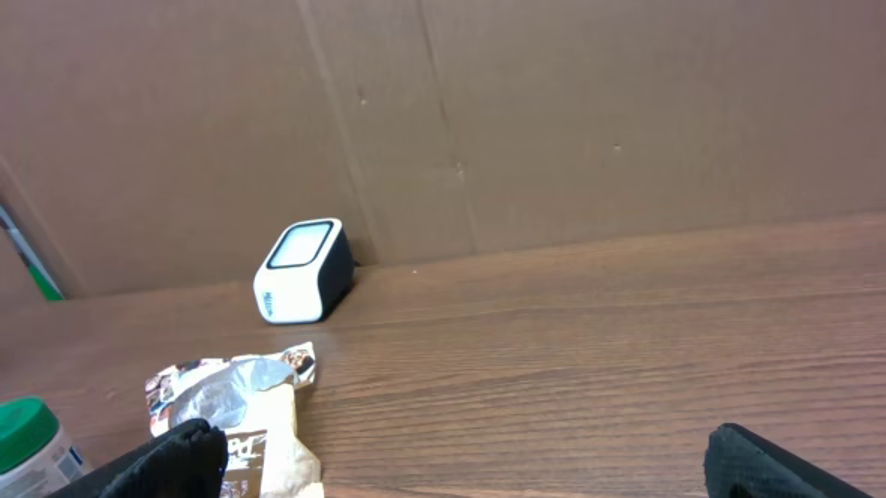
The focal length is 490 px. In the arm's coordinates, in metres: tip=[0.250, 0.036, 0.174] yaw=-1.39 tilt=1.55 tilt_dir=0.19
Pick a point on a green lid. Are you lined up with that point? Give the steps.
Green lid: at (27, 420)
Spot straight below the gripper: below the picture
Offset right in the picture ≈ -0.351 m
Offset up in the picture ≈ 0.190 m
Picture right, in the arm's axes = (cos(yaw), sin(yaw)) = (cos(-1.39), sin(-1.39)) = (0.180, -0.984)
Picture up, in the arm's axes = (-sin(yaw), cos(yaw)) = (0.984, 0.180)
Move = offset right × picture right + offset up × picture up = -0.351 × (0.180, -0.984) + 0.190 × (0.984, 0.180) = (0.124, 0.380) m
Target = tip + move = (0.250, 0.036) + (0.124, 0.380) = (0.374, 0.416) m
Distance to move = √(0.124² + 0.380²) = 0.400 m
Lined up (within 0.02 m)? 0.400 ≥ 0.02, so no
